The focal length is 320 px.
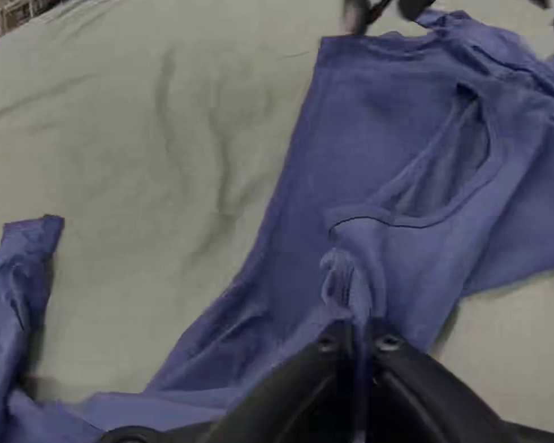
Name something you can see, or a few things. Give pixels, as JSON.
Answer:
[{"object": "shirt", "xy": [399, 127]}]

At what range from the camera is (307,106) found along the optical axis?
29.2 centimetres

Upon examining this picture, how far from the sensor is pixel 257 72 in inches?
13.65

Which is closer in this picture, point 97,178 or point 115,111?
point 97,178

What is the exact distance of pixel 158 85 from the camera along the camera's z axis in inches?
14.22

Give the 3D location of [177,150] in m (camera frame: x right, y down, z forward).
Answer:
(-0.093, -0.062, 0.284)

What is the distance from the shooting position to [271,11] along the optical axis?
1.555 ft

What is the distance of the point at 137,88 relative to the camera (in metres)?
0.366

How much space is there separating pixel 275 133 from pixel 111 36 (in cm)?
48.8

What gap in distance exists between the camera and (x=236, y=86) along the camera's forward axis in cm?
33.3

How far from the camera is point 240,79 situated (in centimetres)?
34.2

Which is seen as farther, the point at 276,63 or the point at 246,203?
the point at 276,63

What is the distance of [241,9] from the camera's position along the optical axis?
494 mm

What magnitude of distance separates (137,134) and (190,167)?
0.091m

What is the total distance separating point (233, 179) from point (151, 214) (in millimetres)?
71

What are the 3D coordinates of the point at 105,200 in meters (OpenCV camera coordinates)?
(-0.150, -0.013, 0.261)

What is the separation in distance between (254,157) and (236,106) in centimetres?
8.2

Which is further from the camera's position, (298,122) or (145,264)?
(298,122)
